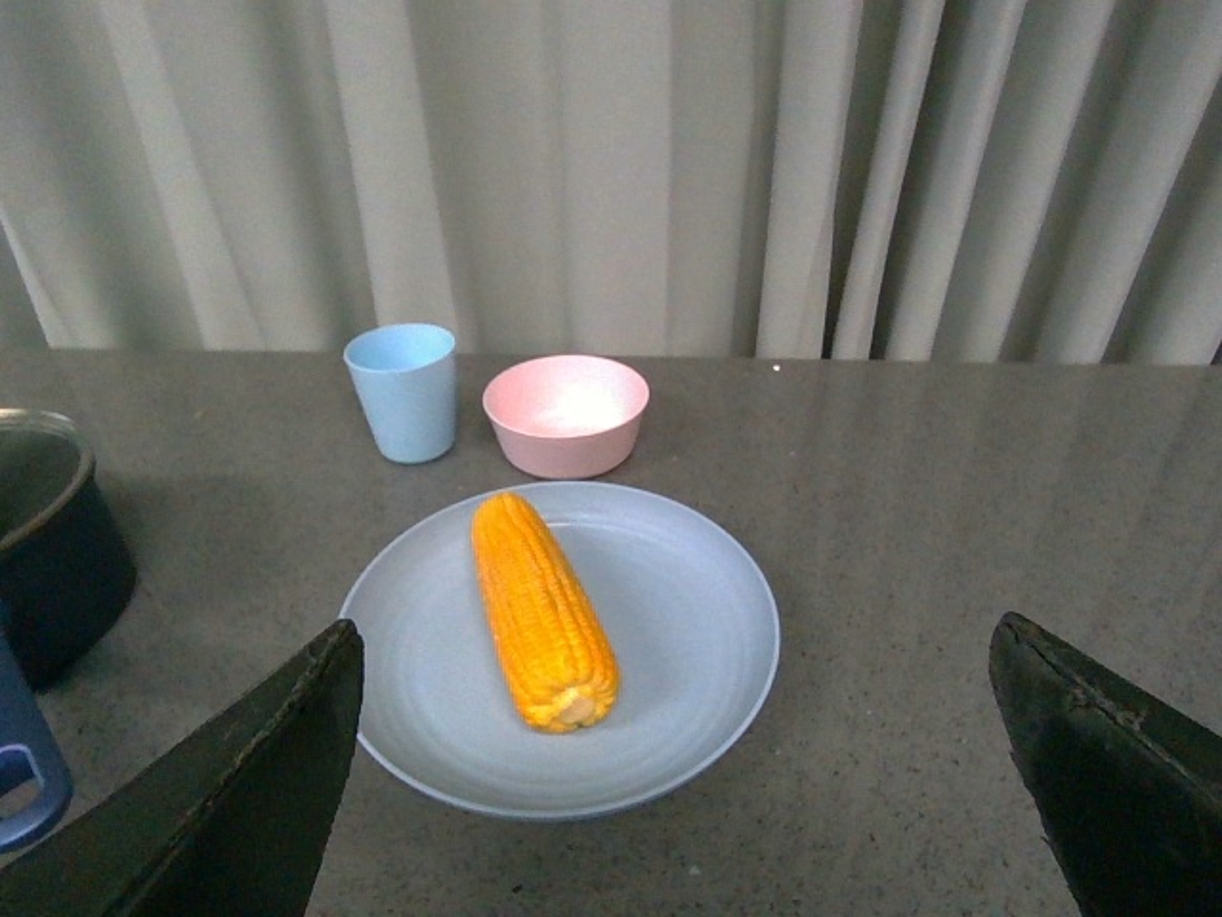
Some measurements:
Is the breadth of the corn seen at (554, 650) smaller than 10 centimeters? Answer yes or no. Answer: Yes.
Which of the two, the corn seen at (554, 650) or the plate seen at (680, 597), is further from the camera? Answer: The plate.
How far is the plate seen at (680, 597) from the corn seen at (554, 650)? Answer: 10.8 centimeters.
